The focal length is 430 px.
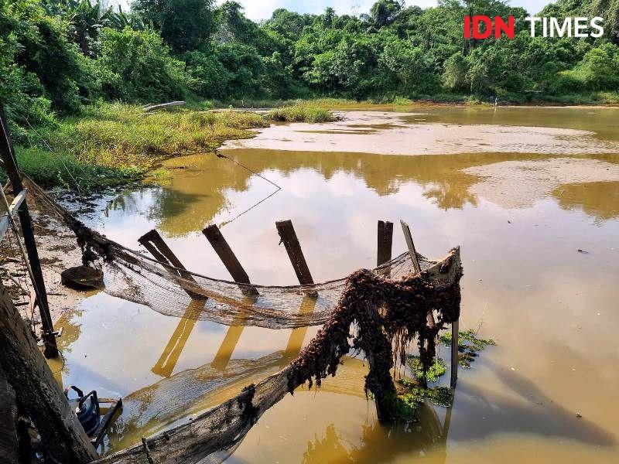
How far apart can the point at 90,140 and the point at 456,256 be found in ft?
36.5

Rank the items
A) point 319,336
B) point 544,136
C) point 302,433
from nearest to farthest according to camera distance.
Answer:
point 319,336
point 302,433
point 544,136

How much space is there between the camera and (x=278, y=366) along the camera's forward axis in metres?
4.15

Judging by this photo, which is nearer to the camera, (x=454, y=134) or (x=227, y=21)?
(x=454, y=134)

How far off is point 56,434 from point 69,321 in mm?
2869

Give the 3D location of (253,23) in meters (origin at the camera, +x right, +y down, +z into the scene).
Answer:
(-5.49, -20.40, 42.03)

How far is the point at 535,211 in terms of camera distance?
27.2 feet

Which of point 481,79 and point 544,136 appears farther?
point 481,79

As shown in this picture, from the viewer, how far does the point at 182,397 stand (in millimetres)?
3758

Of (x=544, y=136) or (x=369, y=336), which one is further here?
(x=544, y=136)

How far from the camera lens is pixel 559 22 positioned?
1661 inches

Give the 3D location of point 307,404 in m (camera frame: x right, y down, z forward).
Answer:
(-0.02, 1.46, 3.64)

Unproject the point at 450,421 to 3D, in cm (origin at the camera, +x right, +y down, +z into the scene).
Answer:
(113, 152, 345)

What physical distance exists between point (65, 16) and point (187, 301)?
2428 cm

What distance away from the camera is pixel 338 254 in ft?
20.9

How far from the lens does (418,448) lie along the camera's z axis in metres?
3.21

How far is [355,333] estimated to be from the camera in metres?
4.51

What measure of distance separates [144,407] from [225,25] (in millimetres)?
43963

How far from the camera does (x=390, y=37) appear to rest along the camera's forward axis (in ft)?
144

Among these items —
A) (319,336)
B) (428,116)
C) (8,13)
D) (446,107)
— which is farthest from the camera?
(446,107)

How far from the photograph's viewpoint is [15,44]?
10031 millimetres

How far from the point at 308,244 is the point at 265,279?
130 centimetres

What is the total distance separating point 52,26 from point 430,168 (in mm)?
13412
